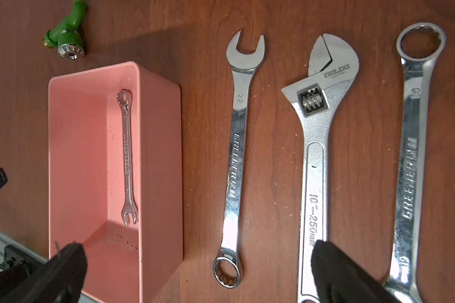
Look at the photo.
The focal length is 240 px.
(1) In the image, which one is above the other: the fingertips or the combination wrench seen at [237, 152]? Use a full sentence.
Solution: In the image, the combination wrench seen at [237, 152] is above the fingertips.
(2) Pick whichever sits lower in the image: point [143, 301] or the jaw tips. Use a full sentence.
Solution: Point [143, 301] is lower in the image.
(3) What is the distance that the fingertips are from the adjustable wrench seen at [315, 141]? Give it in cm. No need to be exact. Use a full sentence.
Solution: The adjustable wrench seen at [315, 141] is located 16 centimetres from the end effector's fingertips.
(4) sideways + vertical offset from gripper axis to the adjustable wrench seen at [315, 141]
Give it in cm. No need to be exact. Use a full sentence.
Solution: To line the gripper up with the adjustable wrench seen at [315, 141] in its own frame, it should move 10 centimetres to the right and 2 centimetres down.
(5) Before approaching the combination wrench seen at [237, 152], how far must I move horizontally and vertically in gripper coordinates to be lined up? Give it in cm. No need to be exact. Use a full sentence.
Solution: To center the combination wrench seen at [237, 152] on the tool axis, the gripper moves 3 centimetres to the right and 5 centimetres down.
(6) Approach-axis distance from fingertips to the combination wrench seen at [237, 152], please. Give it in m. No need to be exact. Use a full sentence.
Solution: Depth-wise, along the approach, the combination wrench seen at [237, 152] lies in front of the fingers by 0.15 metres.
